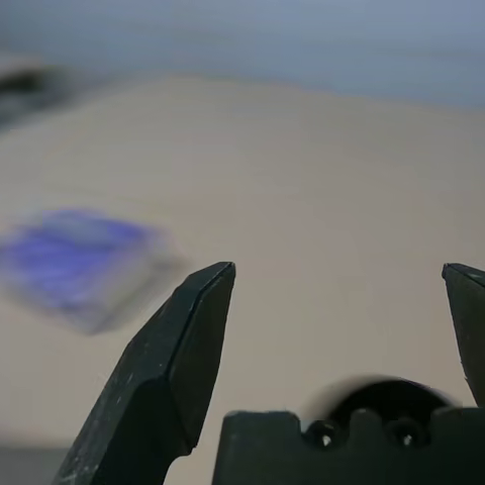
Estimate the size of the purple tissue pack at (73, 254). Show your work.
Real size: about 12.2 cm
Edges: (24, 226), (136, 290)
Size in the image = sqrt((136 - 24)^2 + (290 - 226)^2) = 129 px
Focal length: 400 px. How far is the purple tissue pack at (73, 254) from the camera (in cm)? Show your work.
Depth = focal length * real size / size in the image = 400 * 12.2 / 129 = 37.8 cm
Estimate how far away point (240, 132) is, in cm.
77.3
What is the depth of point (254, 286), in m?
0.418
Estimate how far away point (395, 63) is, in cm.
130.3
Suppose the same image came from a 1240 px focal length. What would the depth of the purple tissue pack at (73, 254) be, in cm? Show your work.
Depth = focal length * real size / size in the image = 1240 * 12.2 / 129 = 117.3 cm
